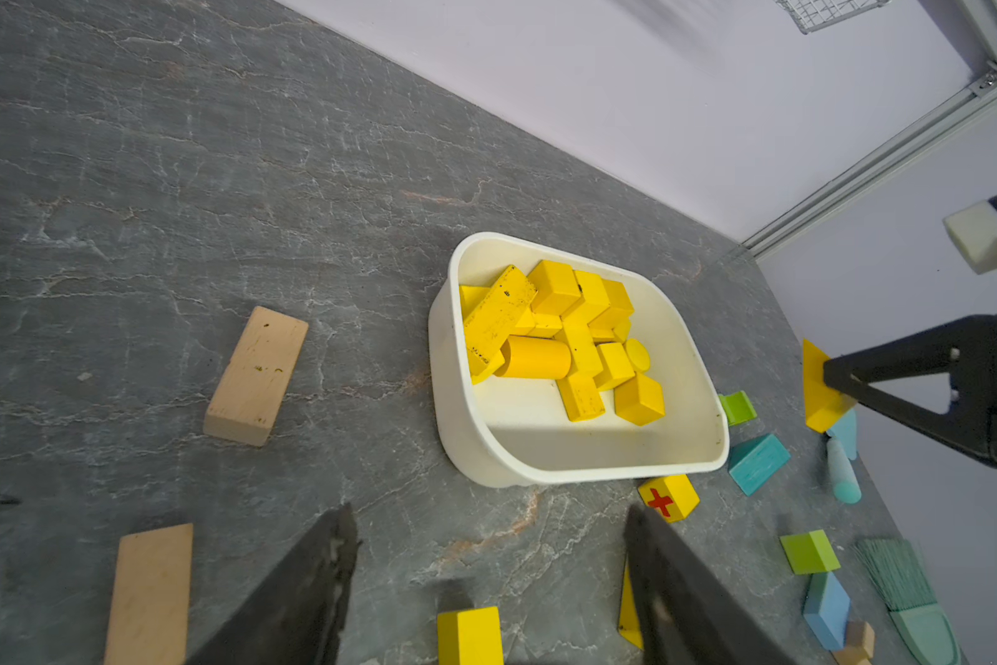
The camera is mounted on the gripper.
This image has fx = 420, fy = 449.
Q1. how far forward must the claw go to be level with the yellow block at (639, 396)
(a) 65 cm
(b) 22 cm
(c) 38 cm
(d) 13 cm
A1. (b)

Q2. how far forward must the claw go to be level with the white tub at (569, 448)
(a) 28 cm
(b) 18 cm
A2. (b)

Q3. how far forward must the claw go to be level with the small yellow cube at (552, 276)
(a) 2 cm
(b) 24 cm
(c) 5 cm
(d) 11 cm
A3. (b)

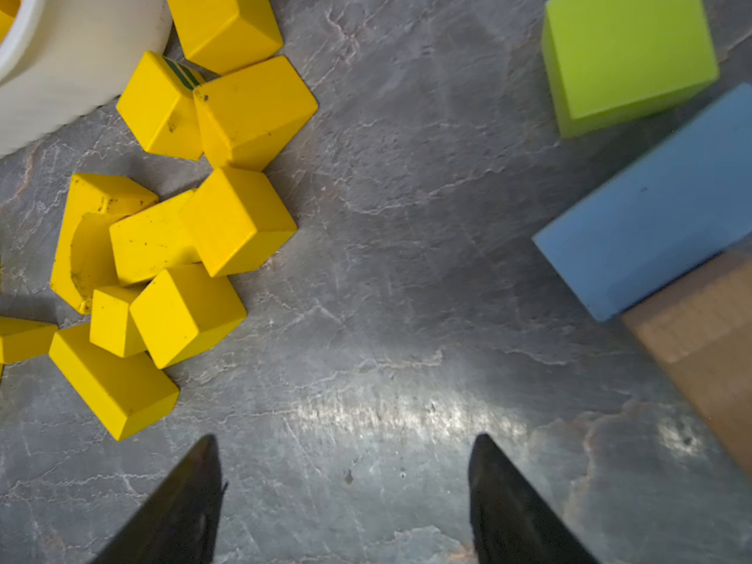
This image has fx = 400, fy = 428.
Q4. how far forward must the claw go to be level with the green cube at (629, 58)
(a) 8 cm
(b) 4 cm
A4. (b)

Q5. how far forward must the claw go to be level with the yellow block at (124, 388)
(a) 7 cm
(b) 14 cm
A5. (a)

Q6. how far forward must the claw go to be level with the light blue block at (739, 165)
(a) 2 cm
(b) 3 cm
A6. (b)

